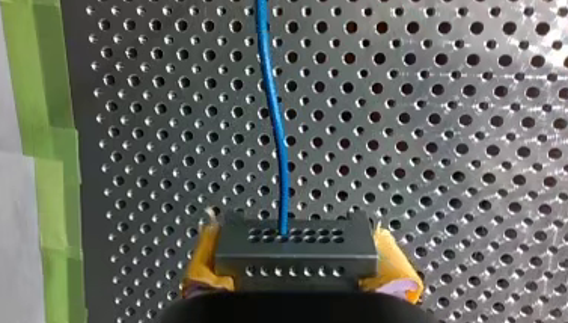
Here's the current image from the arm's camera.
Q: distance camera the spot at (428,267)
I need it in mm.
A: 340 mm
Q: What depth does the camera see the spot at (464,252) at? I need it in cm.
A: 33.2 cm
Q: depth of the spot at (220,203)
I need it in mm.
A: 358 mm
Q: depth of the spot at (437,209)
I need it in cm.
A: 32.8 cm
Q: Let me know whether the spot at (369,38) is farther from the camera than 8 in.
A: yes
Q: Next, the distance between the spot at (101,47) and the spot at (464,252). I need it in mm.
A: 310 mm
